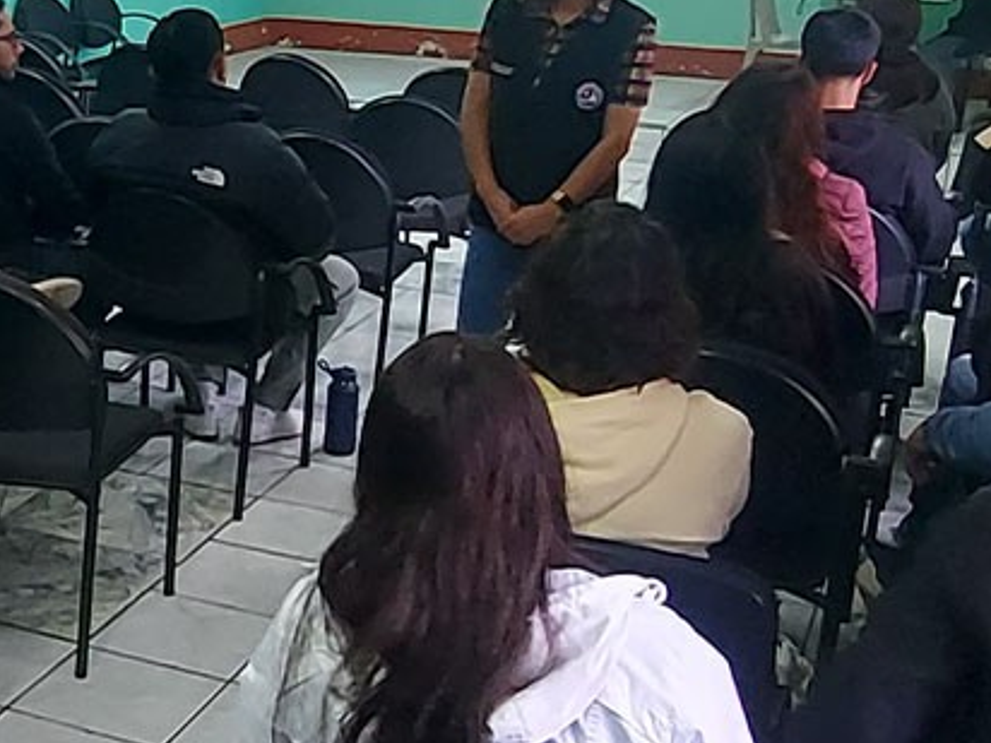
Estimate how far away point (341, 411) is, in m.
4.223
